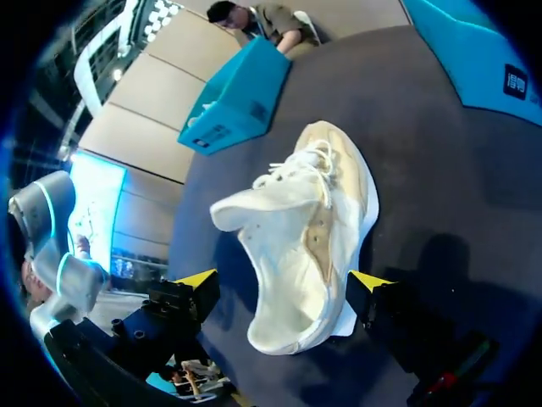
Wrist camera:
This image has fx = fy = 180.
Q1. What distance separates the spot at pixel x=216, y=179 from the camera?
A1. Around 51.9 cm.

Q2. How far apart, point to point, are the spot at pixel x=363, y=342 and the spot at pixel x=235, y=225?
A2. Around 20.9 cm.

Q3. distance camera the spot at pixel x=235, y=225
A3. Around 14.8 cm.

